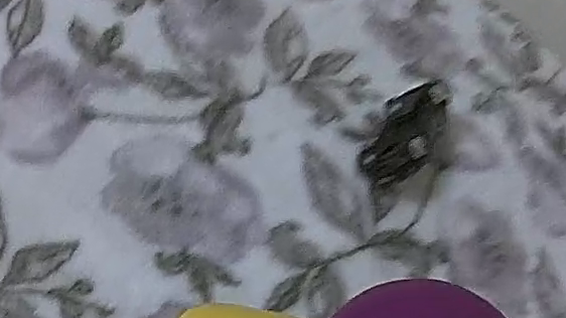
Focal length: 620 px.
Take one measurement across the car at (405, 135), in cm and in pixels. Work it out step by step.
Physical size ~ 5.3 cm
Opposite edges: (358, 159), (447, 115)
Size in pixels = sqrt((447 - 358)**2 + (159 - 115)**2) = 99 px
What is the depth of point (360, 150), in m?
0.323
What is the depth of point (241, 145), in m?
0.294
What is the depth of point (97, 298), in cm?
23.6
